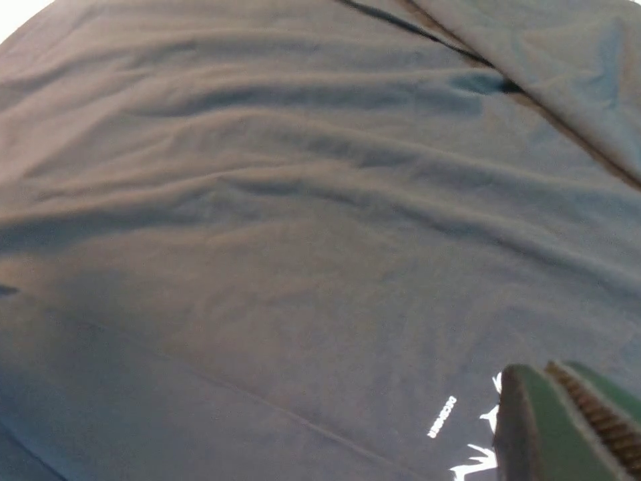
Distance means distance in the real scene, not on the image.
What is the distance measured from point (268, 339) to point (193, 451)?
79 millimetres

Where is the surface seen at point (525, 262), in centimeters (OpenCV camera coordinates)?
(14.0, 1.5, 41.4)

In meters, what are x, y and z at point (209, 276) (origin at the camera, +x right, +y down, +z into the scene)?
(-0.073, 0.024, 0.399)

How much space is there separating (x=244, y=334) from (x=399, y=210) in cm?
13.7

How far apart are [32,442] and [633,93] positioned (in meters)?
0.483

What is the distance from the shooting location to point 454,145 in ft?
1.463

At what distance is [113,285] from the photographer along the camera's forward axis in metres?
0.394

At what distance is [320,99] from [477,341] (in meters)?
0.209

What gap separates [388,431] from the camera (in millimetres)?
367

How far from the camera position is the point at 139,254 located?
0.403 metres

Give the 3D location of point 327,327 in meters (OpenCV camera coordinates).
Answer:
(0.005, 0.056, 0.389)

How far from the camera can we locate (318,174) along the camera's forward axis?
43.0cm

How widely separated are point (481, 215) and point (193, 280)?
0.201 m

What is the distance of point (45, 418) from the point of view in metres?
0.362

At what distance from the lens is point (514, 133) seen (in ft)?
1.486

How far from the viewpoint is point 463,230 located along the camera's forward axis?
421 millimetres

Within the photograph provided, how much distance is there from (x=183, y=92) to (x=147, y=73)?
0.032 meters

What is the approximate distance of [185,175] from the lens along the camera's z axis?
0.424 m
